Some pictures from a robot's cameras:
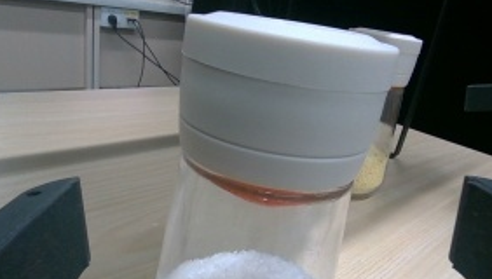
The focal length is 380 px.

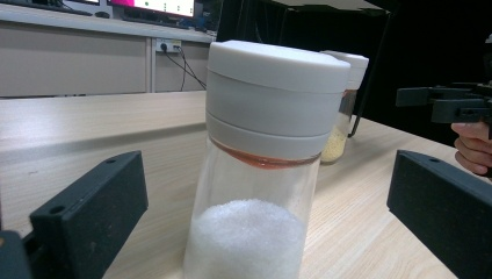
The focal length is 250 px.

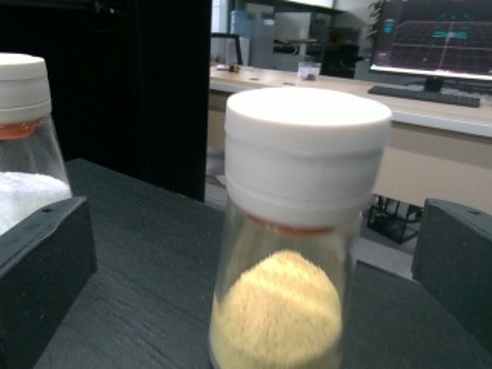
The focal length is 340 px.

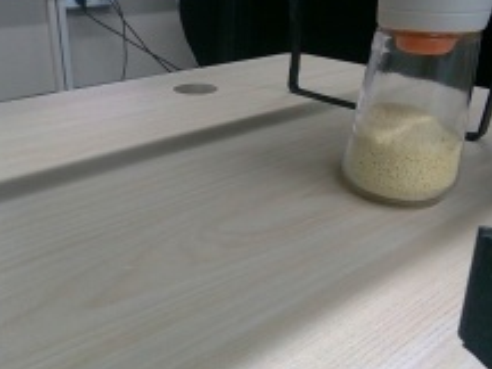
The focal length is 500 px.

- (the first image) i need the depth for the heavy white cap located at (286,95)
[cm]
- 11 centimeters
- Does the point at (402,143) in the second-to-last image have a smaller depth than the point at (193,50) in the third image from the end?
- yes
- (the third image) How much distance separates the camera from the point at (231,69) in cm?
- 209 centimeters
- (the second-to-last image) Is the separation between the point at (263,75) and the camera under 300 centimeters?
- yes
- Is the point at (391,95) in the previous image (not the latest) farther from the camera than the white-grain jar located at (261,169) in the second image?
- yes
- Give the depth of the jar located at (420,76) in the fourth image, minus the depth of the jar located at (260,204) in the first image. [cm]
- 24 centimeters
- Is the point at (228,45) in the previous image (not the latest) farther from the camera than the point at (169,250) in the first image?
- yes
